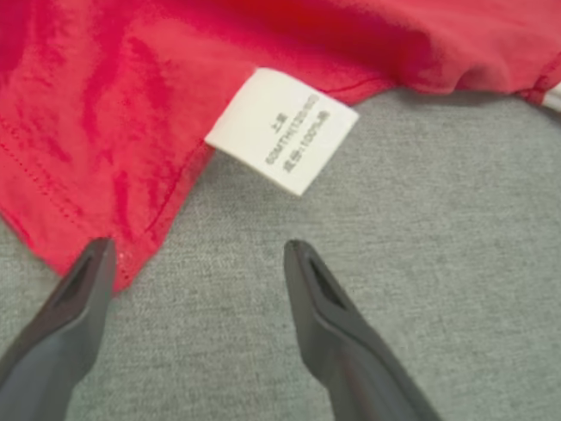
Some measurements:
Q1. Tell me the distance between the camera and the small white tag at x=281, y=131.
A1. approx. 0.108 m

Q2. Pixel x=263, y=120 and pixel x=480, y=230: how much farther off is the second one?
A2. approx. 0.059 m

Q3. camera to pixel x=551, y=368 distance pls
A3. approx. 0.158 m

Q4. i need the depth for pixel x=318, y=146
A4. approx. 0.106 m

